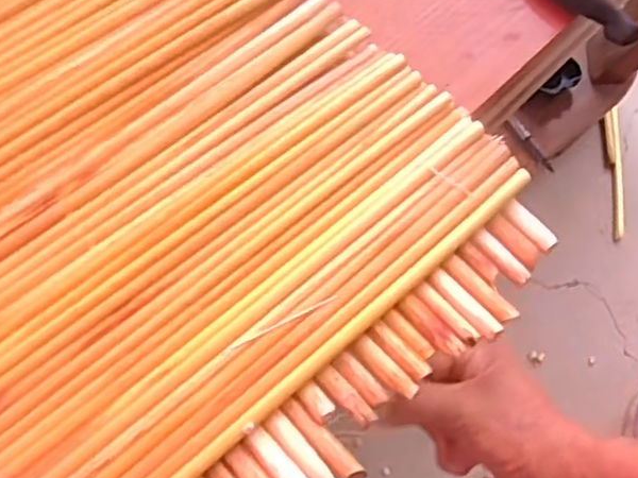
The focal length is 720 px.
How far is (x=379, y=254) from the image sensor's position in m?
0.313

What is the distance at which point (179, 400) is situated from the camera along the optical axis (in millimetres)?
298

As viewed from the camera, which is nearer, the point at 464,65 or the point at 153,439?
the point at 153,439

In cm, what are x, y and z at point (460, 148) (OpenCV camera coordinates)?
(6.7, -4.2, 32.5)

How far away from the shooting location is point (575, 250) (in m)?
0.718

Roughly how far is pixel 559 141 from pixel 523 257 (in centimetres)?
46.0

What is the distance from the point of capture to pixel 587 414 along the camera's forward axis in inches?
25.88

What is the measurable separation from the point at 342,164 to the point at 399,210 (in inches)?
1.43

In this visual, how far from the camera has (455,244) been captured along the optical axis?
312 mm

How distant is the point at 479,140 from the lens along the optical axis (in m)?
0.326

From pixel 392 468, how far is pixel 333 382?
1.284ft

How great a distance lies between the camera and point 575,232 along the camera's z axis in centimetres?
72.8

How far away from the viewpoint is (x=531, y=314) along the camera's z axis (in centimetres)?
70.0

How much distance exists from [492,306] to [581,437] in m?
0.123

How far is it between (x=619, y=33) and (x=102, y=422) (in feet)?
0.980

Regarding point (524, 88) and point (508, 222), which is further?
point (524, 88)

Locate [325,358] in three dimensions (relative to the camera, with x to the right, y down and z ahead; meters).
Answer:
(0.005, 0.049, 0.301)

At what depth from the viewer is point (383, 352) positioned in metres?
0.303

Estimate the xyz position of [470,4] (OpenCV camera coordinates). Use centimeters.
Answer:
(8.5, -13.0, 38.5)

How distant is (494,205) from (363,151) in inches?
2.62
